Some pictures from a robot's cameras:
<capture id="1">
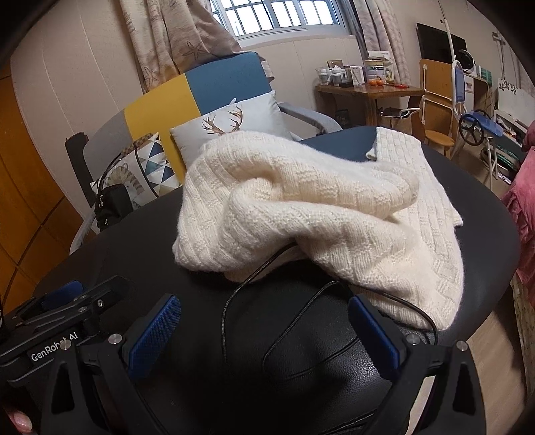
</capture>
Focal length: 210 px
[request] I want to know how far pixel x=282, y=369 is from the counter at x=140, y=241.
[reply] 345 mm
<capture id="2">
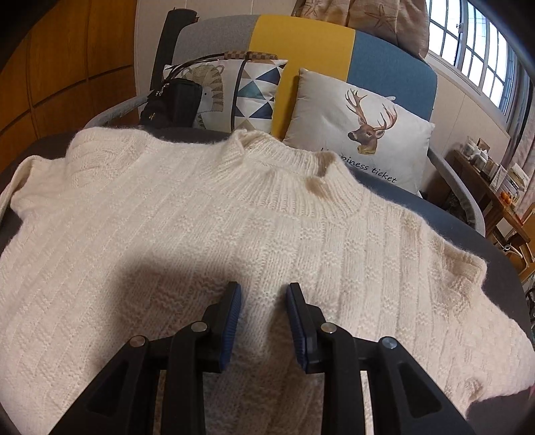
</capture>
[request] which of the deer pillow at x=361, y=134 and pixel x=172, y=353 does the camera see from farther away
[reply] the deer pillow at x=361, y=134
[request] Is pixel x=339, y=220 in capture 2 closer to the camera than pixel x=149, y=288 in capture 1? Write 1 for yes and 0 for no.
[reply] 1
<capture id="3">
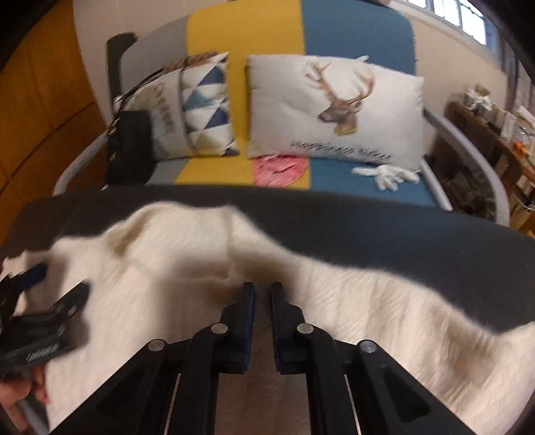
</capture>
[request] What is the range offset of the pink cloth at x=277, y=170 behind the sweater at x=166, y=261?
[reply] 377 mm
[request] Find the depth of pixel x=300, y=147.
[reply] 496 mm
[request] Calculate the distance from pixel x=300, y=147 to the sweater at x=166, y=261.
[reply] 467 mm
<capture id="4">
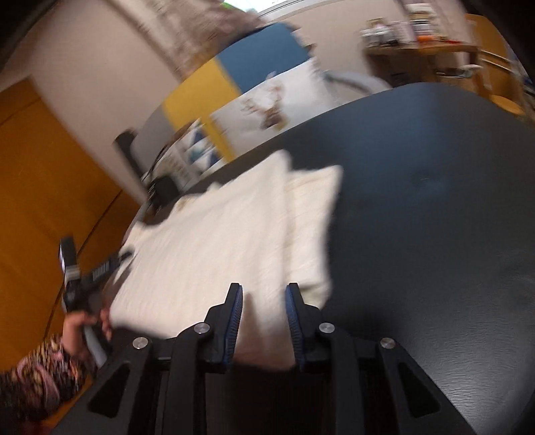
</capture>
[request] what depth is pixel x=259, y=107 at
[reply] 693 mm
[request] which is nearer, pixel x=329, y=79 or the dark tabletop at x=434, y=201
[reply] the dark tabletop at x=434, y=201
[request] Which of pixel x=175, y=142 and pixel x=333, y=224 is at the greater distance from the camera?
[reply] pixel x=175, y=142
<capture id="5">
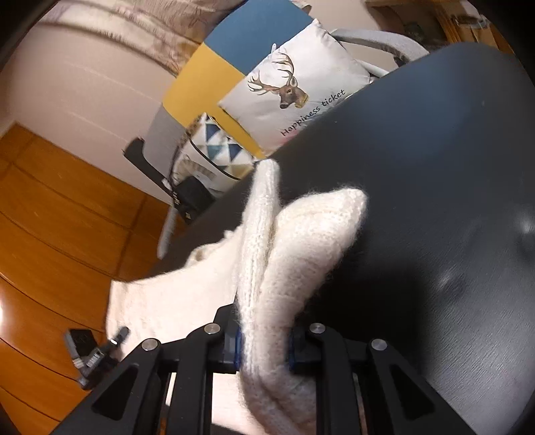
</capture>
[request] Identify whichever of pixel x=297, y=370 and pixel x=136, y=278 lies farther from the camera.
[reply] pixel x=136, y=278
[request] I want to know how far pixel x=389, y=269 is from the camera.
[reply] 127 mm
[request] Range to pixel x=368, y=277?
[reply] 138 mm
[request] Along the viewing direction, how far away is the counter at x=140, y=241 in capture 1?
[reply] 356 mm
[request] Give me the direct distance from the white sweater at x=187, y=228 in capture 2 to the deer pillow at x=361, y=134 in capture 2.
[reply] 589 mm
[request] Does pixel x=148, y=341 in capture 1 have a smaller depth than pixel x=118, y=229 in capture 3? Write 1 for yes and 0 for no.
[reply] 1
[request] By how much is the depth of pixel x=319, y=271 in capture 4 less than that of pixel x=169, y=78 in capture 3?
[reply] 286 mm
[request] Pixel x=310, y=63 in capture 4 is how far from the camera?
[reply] 597 mm
